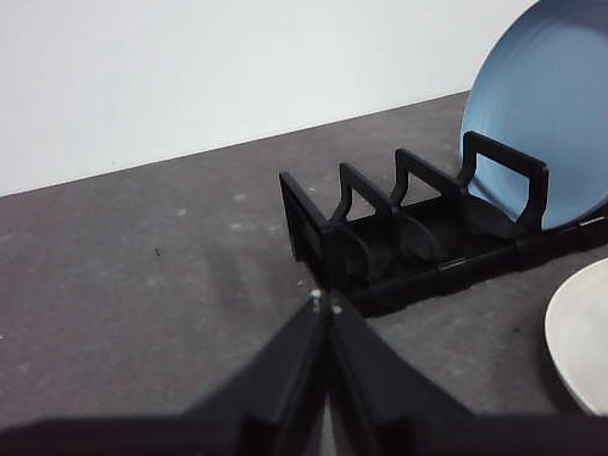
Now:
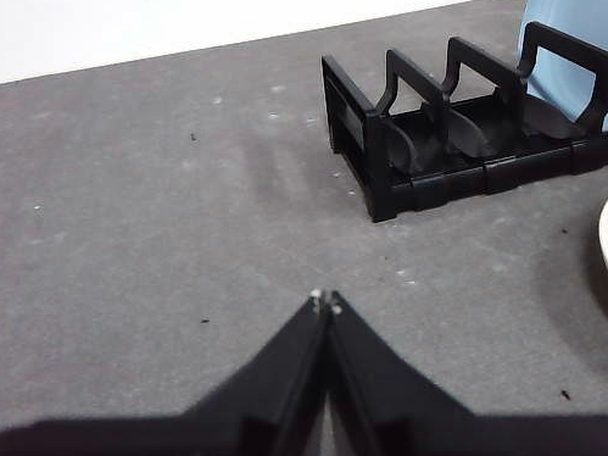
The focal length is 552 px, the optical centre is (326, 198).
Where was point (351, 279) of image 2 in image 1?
hidden
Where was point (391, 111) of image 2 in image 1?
[348, 217]
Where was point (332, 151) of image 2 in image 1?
[294, 259]
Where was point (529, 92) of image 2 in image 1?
[473, 194]
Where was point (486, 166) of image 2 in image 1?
[439, 269]
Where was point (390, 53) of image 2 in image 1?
[342, 166]
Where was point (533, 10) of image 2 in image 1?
[470, 118]
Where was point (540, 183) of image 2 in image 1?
[491, 282]
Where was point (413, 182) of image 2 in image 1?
[372, 288]
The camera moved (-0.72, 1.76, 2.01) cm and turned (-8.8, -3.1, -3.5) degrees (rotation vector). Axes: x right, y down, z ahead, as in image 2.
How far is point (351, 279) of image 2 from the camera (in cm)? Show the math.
In image 1: hidden, so can't triangulate
Depth: about 32.1 cm
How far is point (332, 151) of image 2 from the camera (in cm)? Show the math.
In image 1: (294, 259)
Lens distortion: small
Corrected for the turn = (294, 259) rotated by (8.8, 3.1, 3.5) degrees = (323, 173)
Disparity in y = 173 - 151 = 22 px
Pixels from centre = 173 - 198 = -25 px
Depth = (focal length * move down - pixels from centre * move ahead) / disparity = (552 * 1.76 - (-25) * 2.01) / 22 = (971.52 - (-50.25)) / 22 = 1021.77 / 22 = 46.4 cm
